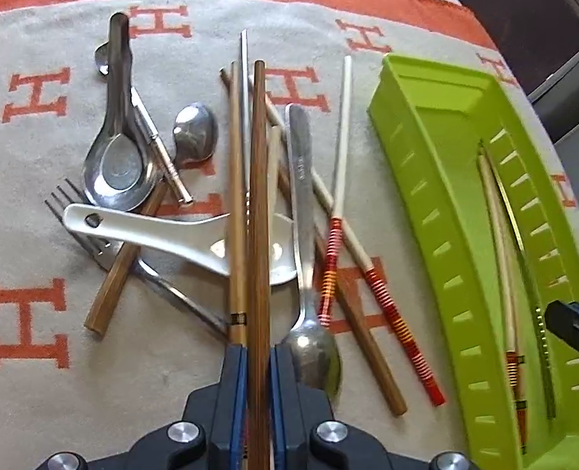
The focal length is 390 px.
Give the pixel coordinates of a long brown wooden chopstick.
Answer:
(259,205)

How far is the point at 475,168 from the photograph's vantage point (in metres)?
0.28

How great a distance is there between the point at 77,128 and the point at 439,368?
10.19 inches

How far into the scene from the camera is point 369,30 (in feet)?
1.04

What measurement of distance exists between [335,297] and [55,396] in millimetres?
153

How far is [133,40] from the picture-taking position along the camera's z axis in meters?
0.24

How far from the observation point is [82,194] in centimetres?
19.1

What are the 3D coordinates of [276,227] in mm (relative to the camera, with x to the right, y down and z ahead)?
(-7, -4, 210)

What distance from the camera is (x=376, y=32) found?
0.32 m

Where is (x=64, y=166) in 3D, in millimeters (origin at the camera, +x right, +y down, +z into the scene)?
(-126, -40, 194)

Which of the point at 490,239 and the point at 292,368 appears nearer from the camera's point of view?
the point at 292,368

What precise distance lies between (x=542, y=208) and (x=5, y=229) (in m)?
0.35

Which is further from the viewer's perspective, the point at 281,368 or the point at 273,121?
the point at 273,121

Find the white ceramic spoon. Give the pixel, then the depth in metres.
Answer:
[168, 237], 0.180 metres

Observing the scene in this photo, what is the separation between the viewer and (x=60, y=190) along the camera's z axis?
188mm

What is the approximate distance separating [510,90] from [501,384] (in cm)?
32.7

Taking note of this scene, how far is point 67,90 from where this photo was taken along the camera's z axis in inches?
8.37

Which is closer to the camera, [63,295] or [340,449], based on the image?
[340,449]

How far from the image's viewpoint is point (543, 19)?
599mm
